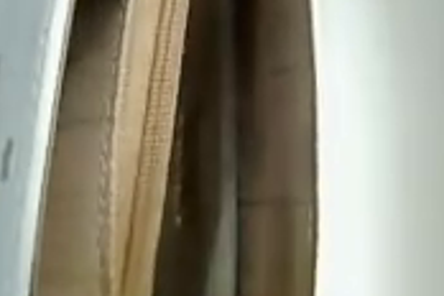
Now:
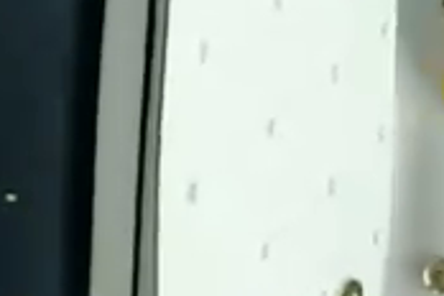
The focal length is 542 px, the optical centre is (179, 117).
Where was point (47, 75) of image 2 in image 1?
out of view
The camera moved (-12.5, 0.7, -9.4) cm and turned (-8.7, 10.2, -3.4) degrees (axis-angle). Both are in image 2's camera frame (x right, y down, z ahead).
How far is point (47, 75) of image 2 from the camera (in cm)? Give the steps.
Same point in image 1: out of view, so can't triangulate
Estimated depth ≈ 19.8 cm
